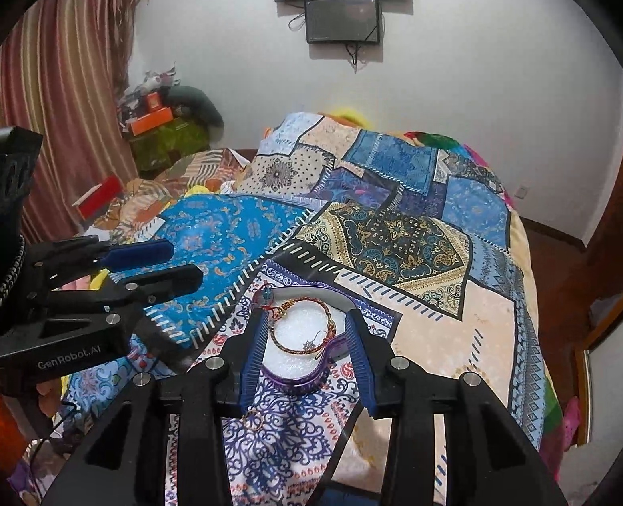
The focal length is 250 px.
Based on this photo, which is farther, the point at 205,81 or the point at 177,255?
the point at 205,81

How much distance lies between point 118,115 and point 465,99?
226.0cm

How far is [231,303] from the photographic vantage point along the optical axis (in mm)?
252

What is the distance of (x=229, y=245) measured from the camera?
0.327 meters

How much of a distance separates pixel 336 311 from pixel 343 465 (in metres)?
0.137

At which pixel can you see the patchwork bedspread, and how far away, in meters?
(491, 323), 0.240 meters

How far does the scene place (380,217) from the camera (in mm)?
328

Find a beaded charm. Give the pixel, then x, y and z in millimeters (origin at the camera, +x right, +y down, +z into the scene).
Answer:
(266, 296), at (-43, 41, 231)

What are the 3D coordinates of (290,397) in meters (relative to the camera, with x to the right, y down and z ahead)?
(-0.017, 0.120, 0.180)

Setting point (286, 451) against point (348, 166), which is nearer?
point (286, 451)

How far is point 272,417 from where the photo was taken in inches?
6.49

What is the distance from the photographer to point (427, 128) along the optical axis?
1.176 meters

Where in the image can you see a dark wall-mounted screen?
(343, 21)

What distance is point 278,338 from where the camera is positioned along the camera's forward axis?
0.680 feet

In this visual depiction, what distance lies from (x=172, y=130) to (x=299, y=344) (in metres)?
1.618

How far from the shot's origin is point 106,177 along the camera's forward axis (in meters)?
1.256

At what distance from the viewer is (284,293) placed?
0.235 meters

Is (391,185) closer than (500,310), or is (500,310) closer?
(500,310)

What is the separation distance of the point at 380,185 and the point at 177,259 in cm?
48.4

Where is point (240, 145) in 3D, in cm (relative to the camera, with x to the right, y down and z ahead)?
(-50.7, -78.5, 162.5)
